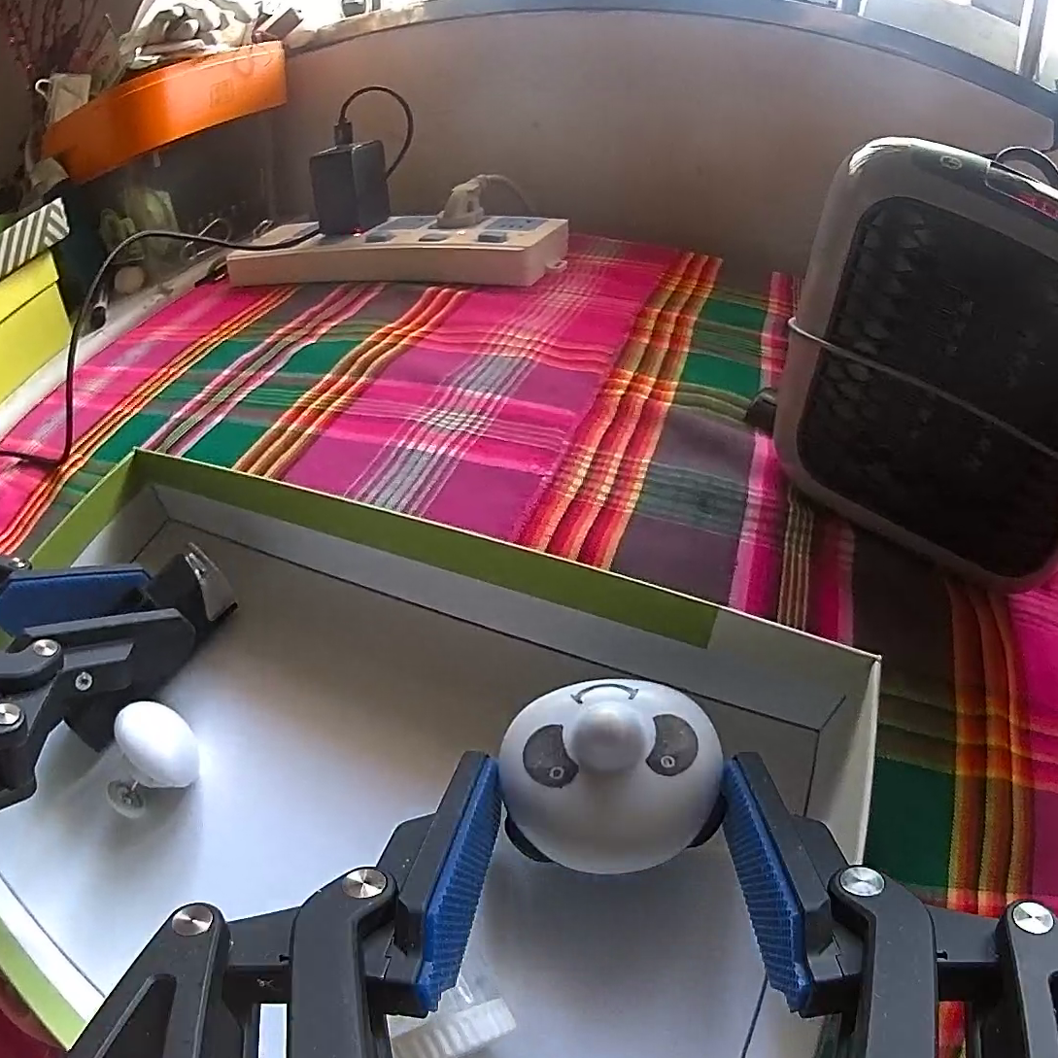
**Question:** To pick up the panda ball seen at 611,770, how wide is it across in metres? A rough figure will do. Number only.
**Answer:** 0.04

**Question:** If you stretched a string from the box seen at 379,647 straight to the panda ball seen at 611,770, how long would it be in metres? A rough figure will do. Number only.
**Answer:** 0.08

**Question:** Quick one: depth of the panda ball seen at 611,770 in metres? A rough figure will do. Number only.
**Answer:** 0.11

